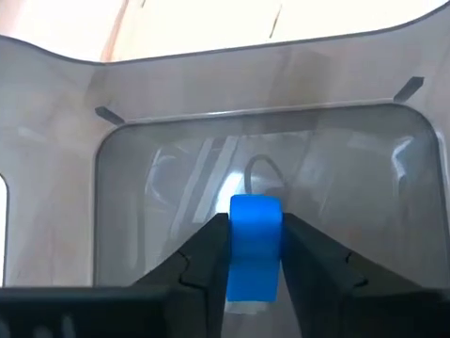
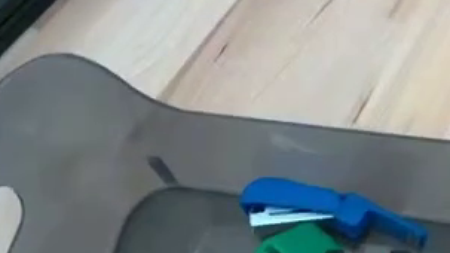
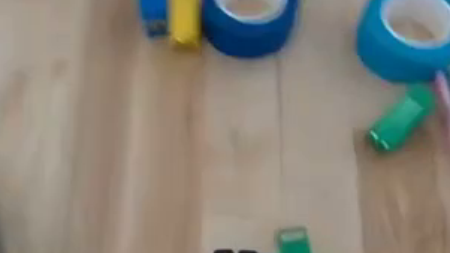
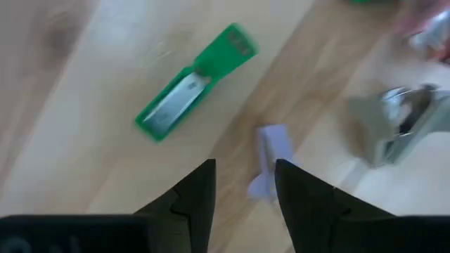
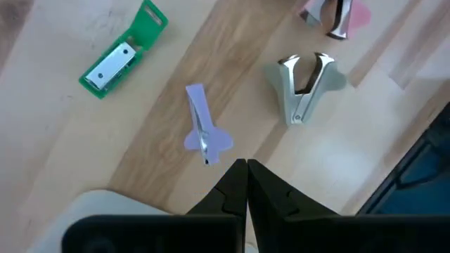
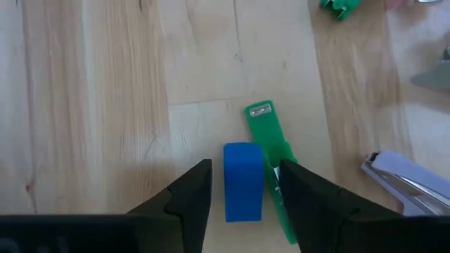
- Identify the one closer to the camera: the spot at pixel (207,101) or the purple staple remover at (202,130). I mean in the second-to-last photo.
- the purple staple remover at (202,130)
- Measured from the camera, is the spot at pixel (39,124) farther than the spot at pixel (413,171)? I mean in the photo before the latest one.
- no
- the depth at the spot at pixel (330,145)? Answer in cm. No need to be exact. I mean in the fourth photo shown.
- 15 centimeters
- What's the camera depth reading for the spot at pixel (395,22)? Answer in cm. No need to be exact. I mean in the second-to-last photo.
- 18 centimeters
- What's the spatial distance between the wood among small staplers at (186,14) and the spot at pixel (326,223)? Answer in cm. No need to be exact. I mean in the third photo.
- 15 centimeters
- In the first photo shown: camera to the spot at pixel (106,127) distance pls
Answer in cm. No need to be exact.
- 17 centimeters
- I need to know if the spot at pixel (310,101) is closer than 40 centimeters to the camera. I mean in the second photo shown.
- yes
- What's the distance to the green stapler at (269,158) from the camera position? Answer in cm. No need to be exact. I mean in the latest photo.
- 12 centimeters
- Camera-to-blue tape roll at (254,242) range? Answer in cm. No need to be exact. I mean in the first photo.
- 10 centimeters
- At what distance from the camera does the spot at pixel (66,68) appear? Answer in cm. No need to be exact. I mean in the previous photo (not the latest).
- 15 centimeters
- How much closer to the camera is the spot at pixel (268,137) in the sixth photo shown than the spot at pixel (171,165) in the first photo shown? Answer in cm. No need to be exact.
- 4 centimeters
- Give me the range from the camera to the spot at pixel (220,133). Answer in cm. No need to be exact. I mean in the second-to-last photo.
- 14 centimeters
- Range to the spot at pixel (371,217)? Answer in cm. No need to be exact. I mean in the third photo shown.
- 27 centimeters
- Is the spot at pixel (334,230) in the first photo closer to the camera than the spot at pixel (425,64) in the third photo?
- yes
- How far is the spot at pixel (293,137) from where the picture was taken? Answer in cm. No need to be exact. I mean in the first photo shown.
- 15 centimeters
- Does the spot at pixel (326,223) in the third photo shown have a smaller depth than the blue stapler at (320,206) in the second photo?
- no
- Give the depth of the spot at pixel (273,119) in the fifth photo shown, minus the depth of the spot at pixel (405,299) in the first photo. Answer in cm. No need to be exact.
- 14 centimeters
